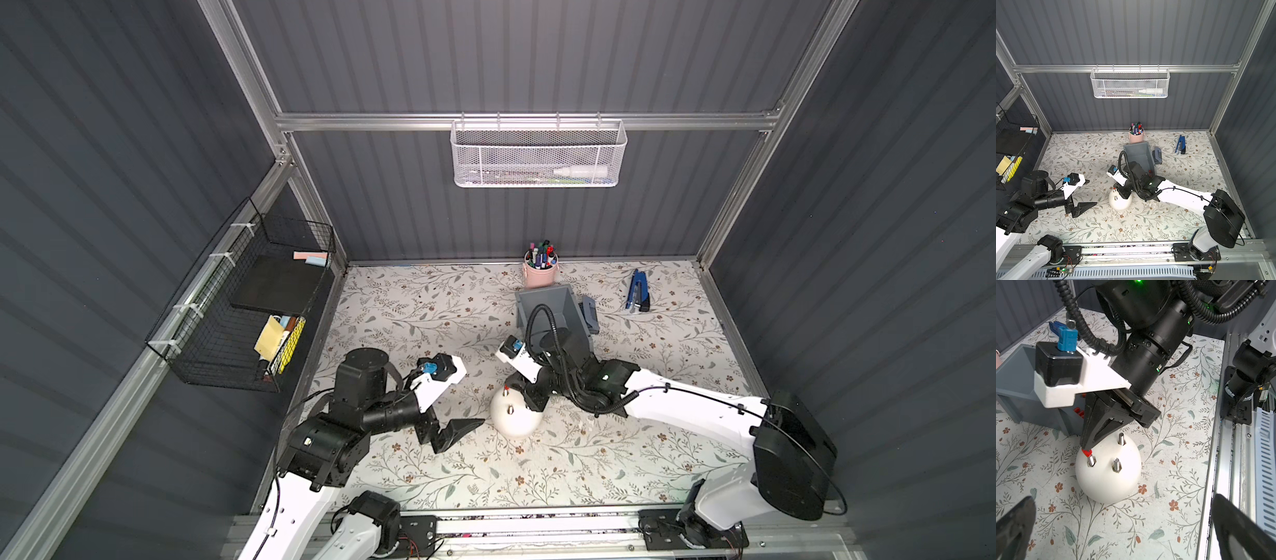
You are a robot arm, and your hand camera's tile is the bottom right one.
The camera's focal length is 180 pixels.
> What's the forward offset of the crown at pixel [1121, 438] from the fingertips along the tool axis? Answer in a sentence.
The gripper's remaining advance to be level with the crown at pixel [1121, 438] is 6.6 inches.
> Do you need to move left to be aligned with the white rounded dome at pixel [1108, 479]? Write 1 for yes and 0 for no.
1
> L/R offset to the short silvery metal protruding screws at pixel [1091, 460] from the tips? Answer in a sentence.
The lateral offset of the short silvery metal protruding screws at pixel [1091, 460] from the gripper fingertips is 1.7 inches to the left.
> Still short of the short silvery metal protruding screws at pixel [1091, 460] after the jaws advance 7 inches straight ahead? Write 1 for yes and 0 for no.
0
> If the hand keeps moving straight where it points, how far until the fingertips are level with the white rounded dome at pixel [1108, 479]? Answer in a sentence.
Along the gripper's pointing direction, the white rounded dome at pixel [1108, 479] lies ahead of the fingertips by 5.0 inches.
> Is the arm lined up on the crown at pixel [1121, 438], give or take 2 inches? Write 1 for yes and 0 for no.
0
